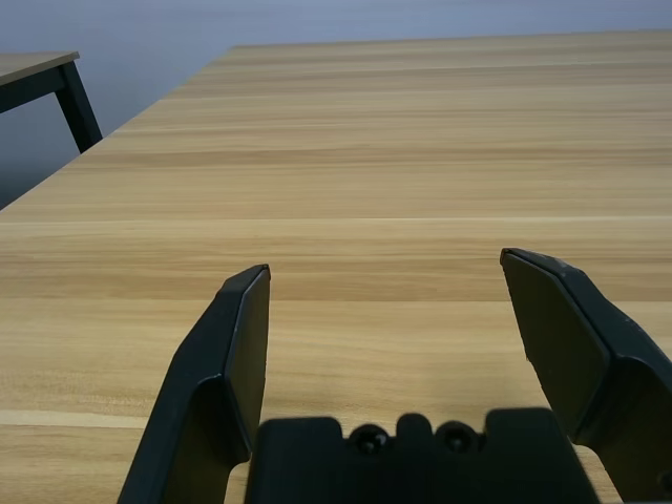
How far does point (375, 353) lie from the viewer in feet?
0.604

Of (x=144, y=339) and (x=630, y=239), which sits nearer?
(x=144, y=339)

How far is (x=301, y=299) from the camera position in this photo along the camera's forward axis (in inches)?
8.44

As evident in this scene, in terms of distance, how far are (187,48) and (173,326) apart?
0.777 m

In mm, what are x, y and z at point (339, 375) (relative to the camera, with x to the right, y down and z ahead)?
(2, 51, 175)

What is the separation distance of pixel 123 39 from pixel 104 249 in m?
0.753

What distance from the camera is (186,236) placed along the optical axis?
26.9 cm

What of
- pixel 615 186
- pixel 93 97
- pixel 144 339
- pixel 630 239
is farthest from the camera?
pixel 93 97

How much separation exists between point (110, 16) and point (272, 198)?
0.760m

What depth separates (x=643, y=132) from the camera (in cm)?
36.8

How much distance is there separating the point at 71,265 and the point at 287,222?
5.28 inches

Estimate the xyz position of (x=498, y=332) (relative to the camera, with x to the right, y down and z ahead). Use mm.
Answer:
(74, 36, 190)

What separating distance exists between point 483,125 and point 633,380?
1.210 ft

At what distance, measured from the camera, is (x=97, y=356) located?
19.2cm

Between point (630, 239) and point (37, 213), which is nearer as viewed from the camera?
point (630, 239)

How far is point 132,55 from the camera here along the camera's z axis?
834 mm

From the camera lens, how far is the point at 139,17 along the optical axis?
79.4cm

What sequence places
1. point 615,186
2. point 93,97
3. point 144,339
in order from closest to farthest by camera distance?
1. point 144,339
2. point 615,186
3. point 93,97

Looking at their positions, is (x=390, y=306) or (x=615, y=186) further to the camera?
(x=615, y=186)

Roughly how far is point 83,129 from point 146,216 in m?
0.581

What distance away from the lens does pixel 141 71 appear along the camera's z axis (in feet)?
2.788

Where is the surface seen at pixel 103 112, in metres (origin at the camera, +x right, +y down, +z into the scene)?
(-0.512, -0.312, 0.909)

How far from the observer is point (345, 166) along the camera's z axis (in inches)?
13.49
